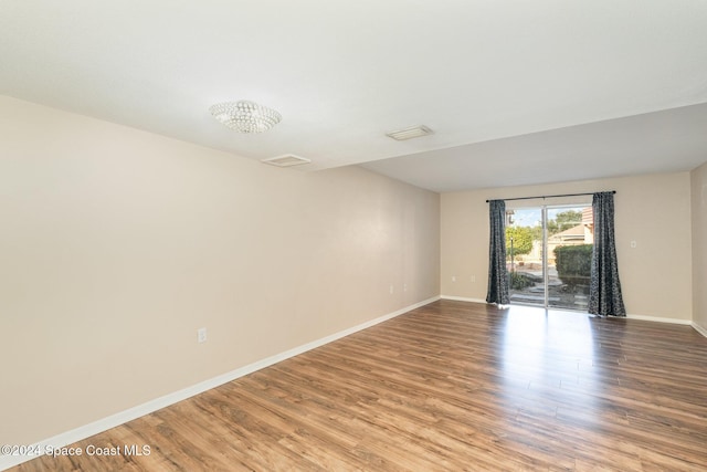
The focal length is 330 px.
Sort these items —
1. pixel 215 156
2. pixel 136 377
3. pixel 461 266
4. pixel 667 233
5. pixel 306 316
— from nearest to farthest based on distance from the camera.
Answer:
1. pixel 136 377
2. pixel 215 156
3. pixel 306 316
4. pixel 667 233
5. pixel 461 266

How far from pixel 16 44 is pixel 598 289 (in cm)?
752

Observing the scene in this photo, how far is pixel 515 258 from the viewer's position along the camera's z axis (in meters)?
6.73

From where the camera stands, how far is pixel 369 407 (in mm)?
2656

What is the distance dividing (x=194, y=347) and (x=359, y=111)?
2496 mm

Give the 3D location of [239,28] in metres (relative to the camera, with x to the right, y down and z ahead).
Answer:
(-0.48, -0.86, 1.35)

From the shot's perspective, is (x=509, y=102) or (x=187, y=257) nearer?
(x=509, y=102)

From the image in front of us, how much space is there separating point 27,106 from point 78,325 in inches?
58.2

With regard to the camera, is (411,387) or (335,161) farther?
(335,161)

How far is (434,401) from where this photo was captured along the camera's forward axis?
2.73 metres

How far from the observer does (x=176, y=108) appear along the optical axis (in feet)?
7.10

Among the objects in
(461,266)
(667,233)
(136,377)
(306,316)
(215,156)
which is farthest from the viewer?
(461,266)

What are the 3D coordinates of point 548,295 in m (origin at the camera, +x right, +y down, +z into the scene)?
(3.79, 1.16, 6.33)

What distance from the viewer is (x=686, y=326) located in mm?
5078

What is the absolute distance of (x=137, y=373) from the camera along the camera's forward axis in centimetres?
257

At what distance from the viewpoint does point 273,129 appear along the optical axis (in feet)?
8.42

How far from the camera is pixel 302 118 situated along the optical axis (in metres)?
2.34

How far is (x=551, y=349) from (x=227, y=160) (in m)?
4.32

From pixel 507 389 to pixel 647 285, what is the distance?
445 cm

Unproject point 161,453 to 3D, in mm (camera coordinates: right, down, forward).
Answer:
(-1240, 1408, 2105)

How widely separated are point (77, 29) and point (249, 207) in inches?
84.5

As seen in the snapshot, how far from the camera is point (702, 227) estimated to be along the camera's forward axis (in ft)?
15.3
